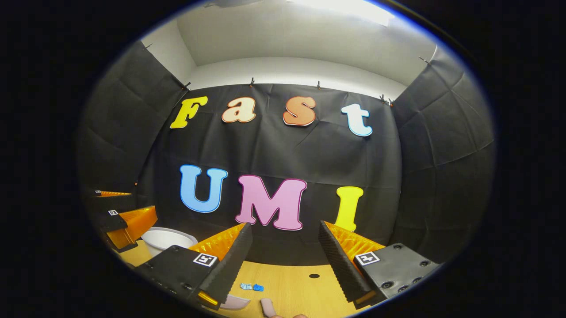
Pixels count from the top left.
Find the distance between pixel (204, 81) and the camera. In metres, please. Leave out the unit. 1.427
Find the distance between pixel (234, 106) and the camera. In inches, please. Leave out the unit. 36.2
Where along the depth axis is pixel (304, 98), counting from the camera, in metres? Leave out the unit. 0.957
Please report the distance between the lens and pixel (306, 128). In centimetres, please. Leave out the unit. 83.7
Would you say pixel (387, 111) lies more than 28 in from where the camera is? Yes.
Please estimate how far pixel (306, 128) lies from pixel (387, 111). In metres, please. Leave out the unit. 0.872
